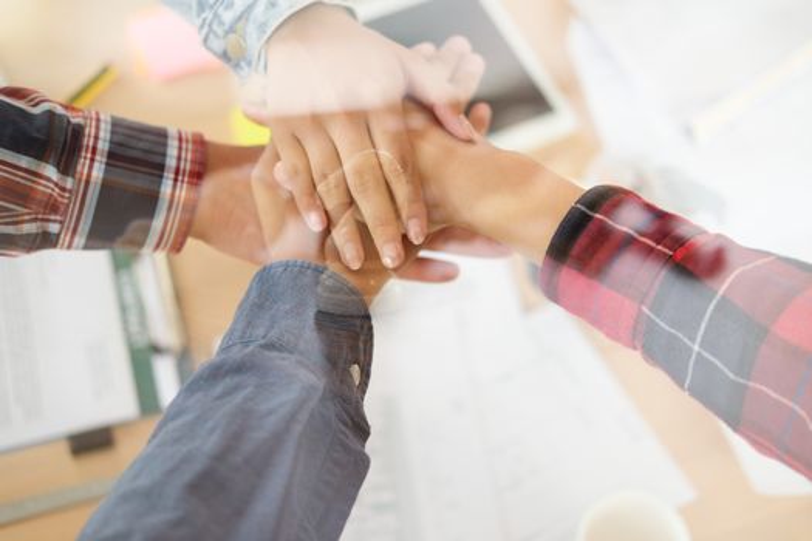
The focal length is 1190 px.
Prompt: Please determine how far apart the yellow pencil at pixel (93, 87) and the pink sticky note at pixel (169, 45) are.
[A] 9.4 cm [B] 62.6 cm [C] 33.3 cm [D] 17.7 cm
Response: A

Prompt: how far between the surface at (655, 308) and the shirt cuff at pixel (611, 258)
[A] 2.5 cm [B] 0.7 cm [C] 1.4 cm [D] 4.6 cm
Response: D

Prompt: Camera-to-pink sticky note range?
[A] 119.1 cm [B] 218.8 cm
Response: A

Prompt: From where the camera is, is the yellow pencil the more distant one compared to the shirt cuff at pixel (611, 258)?
[A] No [B] Yes
Response: B

Prompt: Which sits further from the lens, the surface at (599, 129) or the surface at (655, 308)?
[A] the surface at (599, 129) [B] the surface at (655, 308)
Response: A

Prompt: closer to camera: the surface at (293, 107) or the surface at (732, 319)?
[A] the surface at (732, 319) [B] the surface at (293, 107)
Response: A

Prompt: What distance separates the surface at (293, 107) from the surface at (599, 129)?
[A] 14.7 cm [B] 32.2 cm
Response: B

